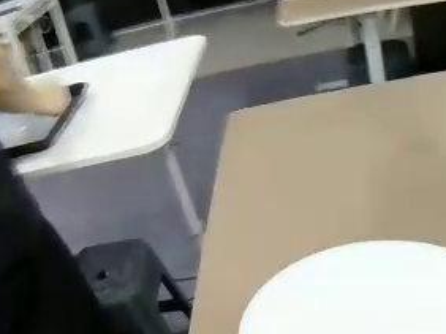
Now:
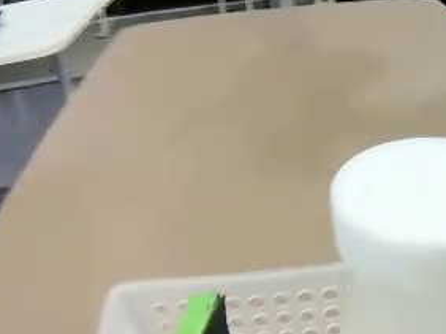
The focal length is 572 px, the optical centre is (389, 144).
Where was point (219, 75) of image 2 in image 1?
[354, 201]
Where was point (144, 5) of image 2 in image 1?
[208, 0]
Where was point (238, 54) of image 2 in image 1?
[365, 167]
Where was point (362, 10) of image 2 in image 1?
out of view
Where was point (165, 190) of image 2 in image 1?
out of view
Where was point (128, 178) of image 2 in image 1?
out of view
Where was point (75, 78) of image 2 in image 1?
hidden
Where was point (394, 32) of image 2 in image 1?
out of view
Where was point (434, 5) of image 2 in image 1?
out of view
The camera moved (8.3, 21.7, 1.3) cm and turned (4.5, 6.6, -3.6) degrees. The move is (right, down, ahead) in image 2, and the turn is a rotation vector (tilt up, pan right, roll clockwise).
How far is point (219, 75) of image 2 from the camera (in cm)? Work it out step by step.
Same point in image 1: (354, 201)
Lens distortion: too large to triangulate
Depth by eye ≈ 72.1 cm
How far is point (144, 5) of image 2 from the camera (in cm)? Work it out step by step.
Same point in image 1: (208, 0)
Lens distortion: too large to triangulate
Depth by eye ≈ 435.4 cm
